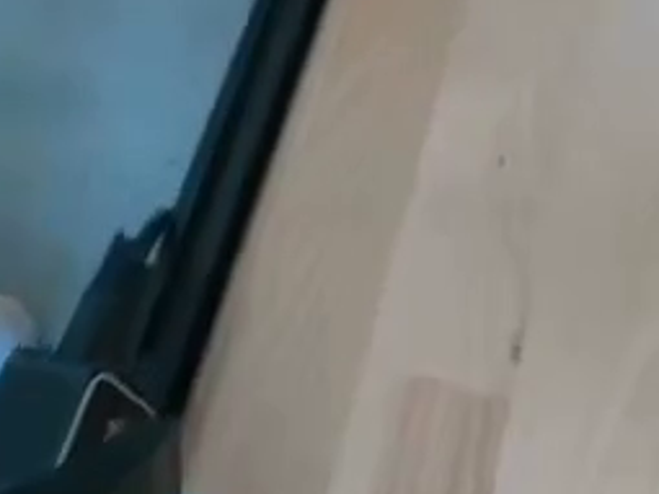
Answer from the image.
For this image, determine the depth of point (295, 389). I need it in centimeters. Approx. 26.3cm.
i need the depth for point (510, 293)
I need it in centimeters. Approx. 26.9cm.
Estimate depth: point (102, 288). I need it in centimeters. Approx. 23.9cm.
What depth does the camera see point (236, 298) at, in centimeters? Approx. 28.0cm.
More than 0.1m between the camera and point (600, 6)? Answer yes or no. Yes.
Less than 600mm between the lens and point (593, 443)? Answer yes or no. Yes.
